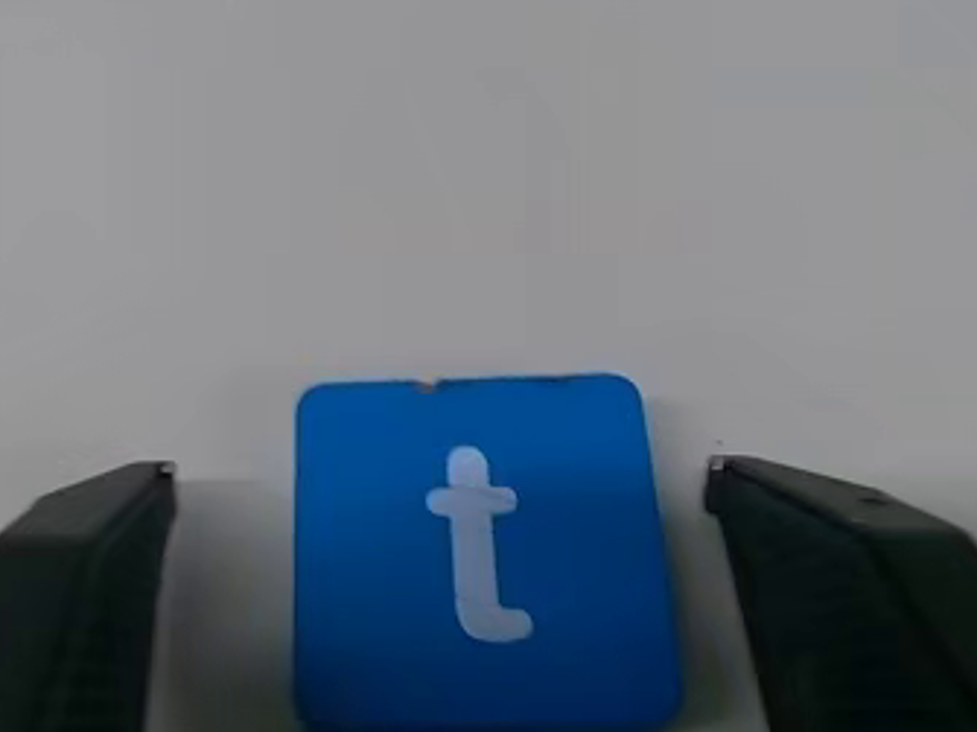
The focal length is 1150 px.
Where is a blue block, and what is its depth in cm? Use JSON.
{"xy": [476, 526], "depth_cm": 10.8}
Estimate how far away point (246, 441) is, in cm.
12.8
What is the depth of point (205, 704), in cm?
11.4
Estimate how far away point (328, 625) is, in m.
0.10
